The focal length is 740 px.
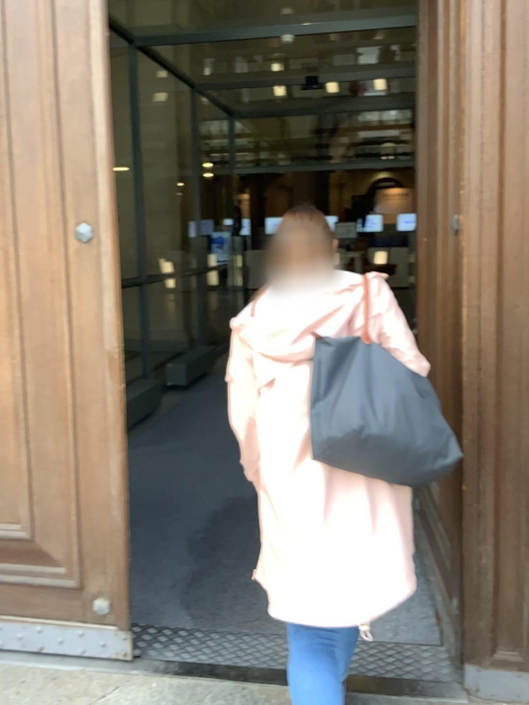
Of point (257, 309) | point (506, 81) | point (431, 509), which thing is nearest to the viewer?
point (257, 309)

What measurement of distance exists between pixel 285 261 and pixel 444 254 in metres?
0.58

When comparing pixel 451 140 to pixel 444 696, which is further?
pixel 444 696

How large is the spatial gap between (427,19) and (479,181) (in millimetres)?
966

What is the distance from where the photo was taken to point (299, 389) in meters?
1.85

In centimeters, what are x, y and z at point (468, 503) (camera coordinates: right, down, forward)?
(63, 46, 231)

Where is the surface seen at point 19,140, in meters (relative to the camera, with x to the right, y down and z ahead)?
(-0.80, -0.69, 2.40)

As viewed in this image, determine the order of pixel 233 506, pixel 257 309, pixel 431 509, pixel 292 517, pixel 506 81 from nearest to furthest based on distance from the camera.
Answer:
pixel 292 517, pixel 257 309, pixel 506 81, pixel 431 509, pixel 233 506

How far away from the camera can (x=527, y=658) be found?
2324 mm

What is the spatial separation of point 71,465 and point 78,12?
4.82ft

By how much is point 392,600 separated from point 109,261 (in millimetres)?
1350

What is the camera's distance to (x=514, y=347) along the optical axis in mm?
2196

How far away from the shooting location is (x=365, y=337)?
1877 mm

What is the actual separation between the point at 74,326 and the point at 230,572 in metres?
1.48

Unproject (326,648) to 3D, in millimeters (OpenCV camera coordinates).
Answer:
(149, 705, 1811)

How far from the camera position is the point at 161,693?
2437 mm

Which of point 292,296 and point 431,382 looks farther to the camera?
point 431,382

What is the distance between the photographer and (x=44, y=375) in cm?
250

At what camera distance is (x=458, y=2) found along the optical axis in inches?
83.1

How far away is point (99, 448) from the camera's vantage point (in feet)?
8.21

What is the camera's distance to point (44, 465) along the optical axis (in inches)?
101

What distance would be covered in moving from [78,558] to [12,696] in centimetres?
45

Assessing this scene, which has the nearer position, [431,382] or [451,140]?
[451,140]
